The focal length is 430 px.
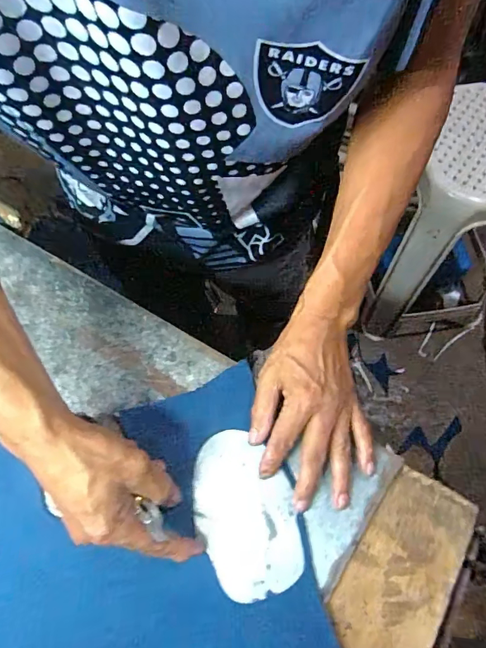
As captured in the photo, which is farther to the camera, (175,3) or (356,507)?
(356,507)

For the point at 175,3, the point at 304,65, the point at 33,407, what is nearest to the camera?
the point at 175,3

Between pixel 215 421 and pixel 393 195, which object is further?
pixel 215 421

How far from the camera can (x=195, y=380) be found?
0.421m

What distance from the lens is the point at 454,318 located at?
4.231ft

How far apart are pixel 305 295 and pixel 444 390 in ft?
3.515

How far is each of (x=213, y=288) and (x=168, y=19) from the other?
22.68 inches

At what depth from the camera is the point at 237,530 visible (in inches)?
15.06

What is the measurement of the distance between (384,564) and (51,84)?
43.5 cm

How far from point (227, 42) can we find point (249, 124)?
6.1 centimetres

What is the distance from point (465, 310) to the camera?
4.184ft

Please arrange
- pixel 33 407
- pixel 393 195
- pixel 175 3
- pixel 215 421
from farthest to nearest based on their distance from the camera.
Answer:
pixel 215 421
pixel 393 195
pixel 33 407
pixel 175 3

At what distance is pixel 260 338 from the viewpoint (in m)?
0.759

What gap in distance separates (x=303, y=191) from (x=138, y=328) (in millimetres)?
379

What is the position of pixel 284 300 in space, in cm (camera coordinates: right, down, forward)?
(7.3, -4.2, 73.8)

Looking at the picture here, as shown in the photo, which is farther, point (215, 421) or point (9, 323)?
point (215, 421)

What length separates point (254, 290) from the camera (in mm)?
758

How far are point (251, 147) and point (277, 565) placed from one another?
0.336 metres

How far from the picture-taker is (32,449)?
322mm

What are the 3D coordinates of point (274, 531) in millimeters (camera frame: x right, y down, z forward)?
(28, 174, 378)

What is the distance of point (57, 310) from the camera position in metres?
0.457

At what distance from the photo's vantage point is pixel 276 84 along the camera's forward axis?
0.868 ft

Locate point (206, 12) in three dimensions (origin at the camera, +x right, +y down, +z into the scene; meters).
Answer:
(-0.019, -0.163, 0.215)
